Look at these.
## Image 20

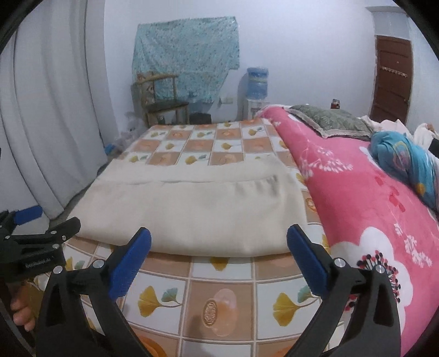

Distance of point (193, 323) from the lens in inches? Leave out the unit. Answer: 6.5
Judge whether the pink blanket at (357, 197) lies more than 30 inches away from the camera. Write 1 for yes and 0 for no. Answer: 0
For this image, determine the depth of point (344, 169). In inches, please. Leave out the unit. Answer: 14.7
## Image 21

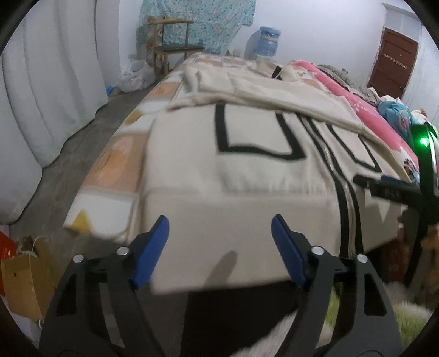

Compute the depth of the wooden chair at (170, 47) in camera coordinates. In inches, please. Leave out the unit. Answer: 46.5
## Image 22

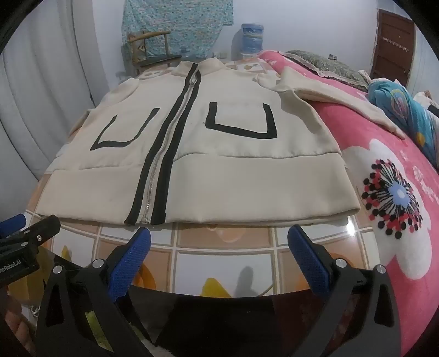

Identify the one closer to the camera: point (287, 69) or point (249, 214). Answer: point (249, 214)
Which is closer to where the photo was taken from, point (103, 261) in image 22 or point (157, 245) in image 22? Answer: point (103, 261) in image 22
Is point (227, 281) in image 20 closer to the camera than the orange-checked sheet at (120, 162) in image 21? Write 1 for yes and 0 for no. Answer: 0
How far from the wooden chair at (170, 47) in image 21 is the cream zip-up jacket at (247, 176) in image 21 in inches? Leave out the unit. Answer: 64.8
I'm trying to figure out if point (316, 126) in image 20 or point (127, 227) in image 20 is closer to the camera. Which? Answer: point (127, 227) in image 20
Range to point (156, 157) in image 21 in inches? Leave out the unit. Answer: 6.7
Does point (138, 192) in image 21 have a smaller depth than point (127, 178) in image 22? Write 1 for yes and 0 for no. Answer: 1
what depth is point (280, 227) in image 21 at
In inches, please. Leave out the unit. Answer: 3.9
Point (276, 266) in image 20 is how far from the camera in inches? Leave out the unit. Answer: 9.1
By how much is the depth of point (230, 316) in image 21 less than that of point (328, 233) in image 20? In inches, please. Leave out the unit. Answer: 6.4
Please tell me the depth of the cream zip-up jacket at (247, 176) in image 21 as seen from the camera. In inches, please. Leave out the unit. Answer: 6.8
